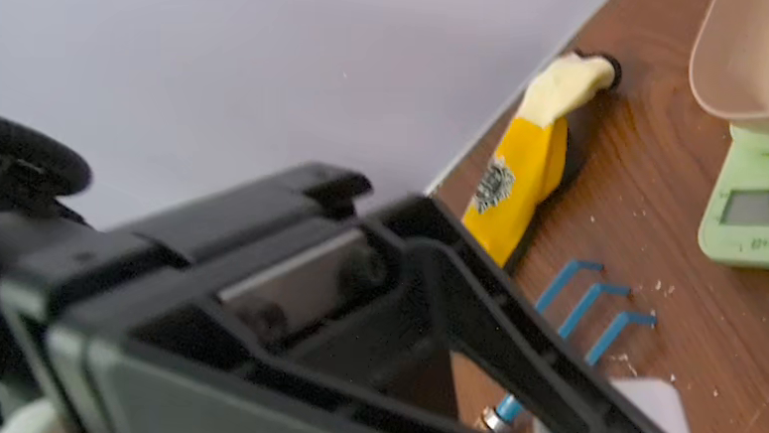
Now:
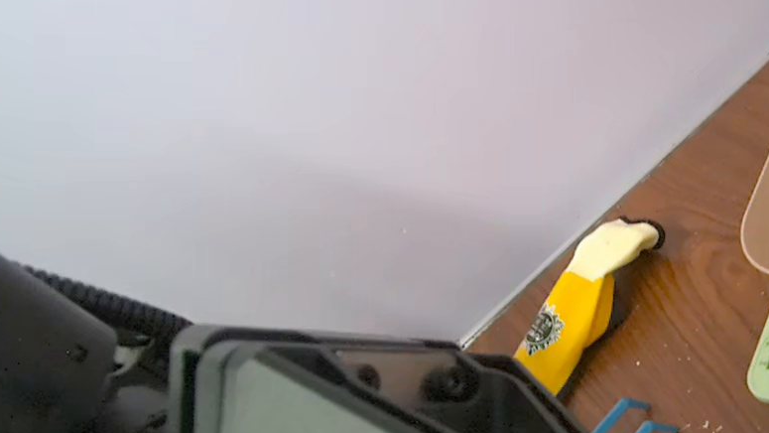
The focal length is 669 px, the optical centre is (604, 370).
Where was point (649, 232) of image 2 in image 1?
[603, 69]
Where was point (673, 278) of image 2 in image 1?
[631, 121]
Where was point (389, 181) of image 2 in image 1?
[319, 18]
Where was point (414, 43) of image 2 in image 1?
out of view
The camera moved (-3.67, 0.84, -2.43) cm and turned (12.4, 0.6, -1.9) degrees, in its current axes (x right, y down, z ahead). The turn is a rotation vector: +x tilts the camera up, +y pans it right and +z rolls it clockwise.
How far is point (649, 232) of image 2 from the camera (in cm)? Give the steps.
Same point in image 1: (603, 69)
Lens distortion: small, but non-square pixels can throw off triangulation
Estimated depth ≈ 54.0 cm
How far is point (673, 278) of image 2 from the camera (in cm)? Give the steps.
Same point in image 1: (631, 121)
Lens distortion: small, but non-square pixels can throw off triangulation
Estimated depth ≈ 53.4 cm
